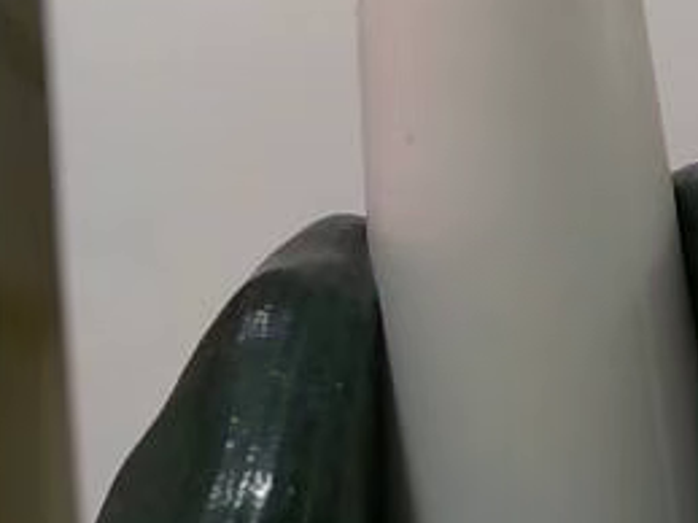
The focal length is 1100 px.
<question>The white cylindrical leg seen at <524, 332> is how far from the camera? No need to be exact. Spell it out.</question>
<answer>eight centimetres</answer>
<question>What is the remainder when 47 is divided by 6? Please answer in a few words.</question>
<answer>The remainder is 5.</answer>
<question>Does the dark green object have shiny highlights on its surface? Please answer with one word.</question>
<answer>Yes</answer>
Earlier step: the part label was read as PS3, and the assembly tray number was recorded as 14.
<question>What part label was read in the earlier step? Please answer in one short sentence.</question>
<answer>The part label was read as PS3.</answer>
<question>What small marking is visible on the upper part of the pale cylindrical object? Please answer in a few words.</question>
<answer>A small dark speck.</answer>
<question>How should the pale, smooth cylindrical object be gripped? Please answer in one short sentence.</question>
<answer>It should be gripped evenly from opposite sides with steady, moderate pressure.</answer>
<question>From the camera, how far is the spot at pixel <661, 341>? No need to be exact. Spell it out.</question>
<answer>eight centimetres</answer>
